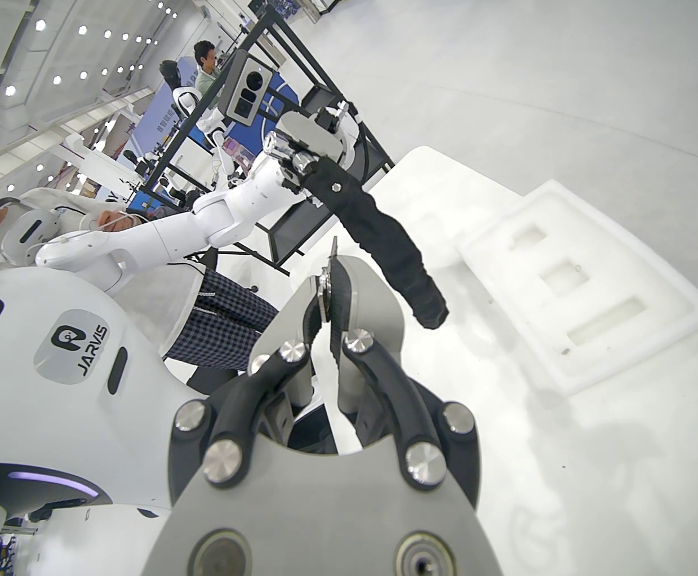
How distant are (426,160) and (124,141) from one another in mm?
7293

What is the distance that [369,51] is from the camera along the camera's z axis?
3.282m

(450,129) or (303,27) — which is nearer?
(450,129)

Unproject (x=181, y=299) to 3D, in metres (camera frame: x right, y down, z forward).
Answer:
(-0.592, 0.040, 0.916)

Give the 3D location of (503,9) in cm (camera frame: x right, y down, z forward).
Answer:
(136.1, -241.7, 205.2)

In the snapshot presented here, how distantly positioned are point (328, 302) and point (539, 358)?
1.314 feet

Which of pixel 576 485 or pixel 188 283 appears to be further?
pixel 188 283

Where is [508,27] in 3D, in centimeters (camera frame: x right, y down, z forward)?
(129.2, -208.3, 192.2)

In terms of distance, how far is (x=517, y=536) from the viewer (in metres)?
0.349

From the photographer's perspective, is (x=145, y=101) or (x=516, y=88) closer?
(x=516, y=88)

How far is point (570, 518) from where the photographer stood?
1.066 feet

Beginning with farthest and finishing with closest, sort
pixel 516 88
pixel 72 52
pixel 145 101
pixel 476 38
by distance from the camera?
pixel 145 101 > pixel 72 52 > pixel 476 38 > pixel 516 88

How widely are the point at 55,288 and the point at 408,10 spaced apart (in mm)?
4637

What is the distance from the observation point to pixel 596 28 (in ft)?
4.671

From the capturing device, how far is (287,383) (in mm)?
78

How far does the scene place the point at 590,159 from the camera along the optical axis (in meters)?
1.150

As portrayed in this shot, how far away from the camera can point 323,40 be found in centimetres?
439.3

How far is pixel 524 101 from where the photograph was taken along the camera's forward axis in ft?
5.009

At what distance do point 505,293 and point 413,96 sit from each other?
247.1 cm

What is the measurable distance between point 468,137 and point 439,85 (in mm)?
820

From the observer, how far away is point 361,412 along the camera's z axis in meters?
0.092

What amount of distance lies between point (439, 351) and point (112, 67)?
28.049 ft

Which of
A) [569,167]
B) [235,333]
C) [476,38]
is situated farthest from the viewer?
[476,38]
